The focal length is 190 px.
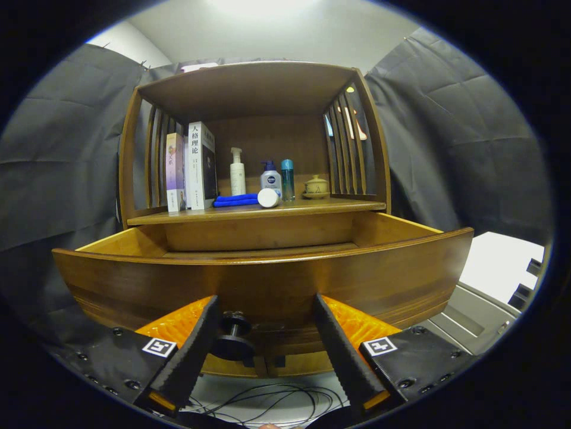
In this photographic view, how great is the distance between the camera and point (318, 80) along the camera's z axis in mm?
394

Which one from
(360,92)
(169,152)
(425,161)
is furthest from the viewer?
(425,161)

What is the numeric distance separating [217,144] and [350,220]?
0.539 m

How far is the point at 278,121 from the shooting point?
65.5 cm

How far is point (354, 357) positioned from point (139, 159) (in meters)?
1.061

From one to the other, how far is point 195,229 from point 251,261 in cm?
35.9

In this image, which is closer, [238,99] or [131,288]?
[131,288]

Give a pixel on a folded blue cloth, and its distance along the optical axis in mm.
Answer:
(235,202), 504 mm

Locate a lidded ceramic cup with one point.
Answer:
[316, 187]

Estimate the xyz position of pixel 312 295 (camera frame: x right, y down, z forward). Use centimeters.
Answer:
(2.2, 7.2, 13.8)

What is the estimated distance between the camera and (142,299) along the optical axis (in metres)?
0.126

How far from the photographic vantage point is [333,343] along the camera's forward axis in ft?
0.278

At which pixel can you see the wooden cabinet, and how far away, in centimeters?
(253, 149), 65.9 centimeters

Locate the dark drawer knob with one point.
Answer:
[234,339]

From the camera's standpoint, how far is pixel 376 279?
0.143 meters

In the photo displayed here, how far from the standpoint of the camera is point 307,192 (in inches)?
24.29

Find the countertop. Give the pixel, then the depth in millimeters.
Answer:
(301, 208), 338 millimeters

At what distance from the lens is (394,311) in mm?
151

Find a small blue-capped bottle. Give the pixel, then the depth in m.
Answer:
(270,177), 0.563 m

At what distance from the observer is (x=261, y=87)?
1.408ft

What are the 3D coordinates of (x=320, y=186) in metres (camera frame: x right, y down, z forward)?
(0.108, -0.098, 0.593)

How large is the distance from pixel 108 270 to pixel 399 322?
30.6 cm

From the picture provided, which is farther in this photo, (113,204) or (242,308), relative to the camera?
(113,204)
